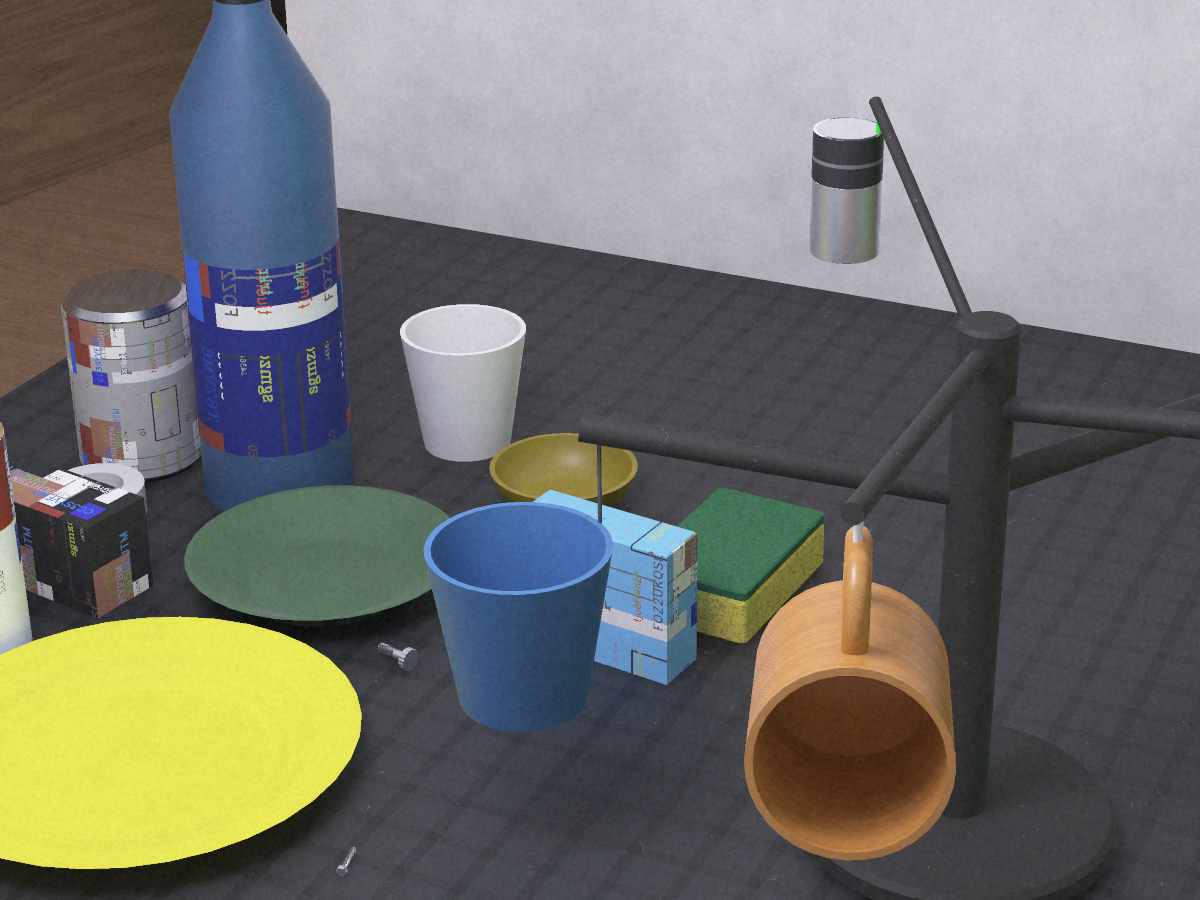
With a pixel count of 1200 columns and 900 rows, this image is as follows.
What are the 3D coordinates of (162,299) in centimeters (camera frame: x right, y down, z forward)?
(-25.4, -8.7, 139.9)

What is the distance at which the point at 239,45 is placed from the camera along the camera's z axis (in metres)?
1.286

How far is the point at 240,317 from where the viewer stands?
1333 mm

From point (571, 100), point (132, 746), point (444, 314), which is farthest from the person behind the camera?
point (571, 100)

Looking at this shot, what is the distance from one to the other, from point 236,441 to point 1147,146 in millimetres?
609

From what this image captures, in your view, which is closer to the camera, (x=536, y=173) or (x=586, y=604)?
(x=586, y=604)

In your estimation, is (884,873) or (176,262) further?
(176,262)

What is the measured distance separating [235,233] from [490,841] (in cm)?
38.9

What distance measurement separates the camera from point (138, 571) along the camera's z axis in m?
1.308

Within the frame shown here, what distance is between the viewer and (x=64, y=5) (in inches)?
164.76

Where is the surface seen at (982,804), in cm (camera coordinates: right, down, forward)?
(17.4, 16.2, 109.9)

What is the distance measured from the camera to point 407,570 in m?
1.324

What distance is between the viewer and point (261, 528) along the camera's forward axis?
135.3 centimetres

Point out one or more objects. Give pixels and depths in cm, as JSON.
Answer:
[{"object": "box", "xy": [79, 537], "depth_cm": 127.2}, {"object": "cup", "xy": [464, 383], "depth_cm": 141.9}]

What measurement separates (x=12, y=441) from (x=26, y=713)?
1.075 feet

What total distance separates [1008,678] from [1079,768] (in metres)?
0.104

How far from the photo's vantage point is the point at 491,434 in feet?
4.745

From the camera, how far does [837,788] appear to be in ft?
2.983
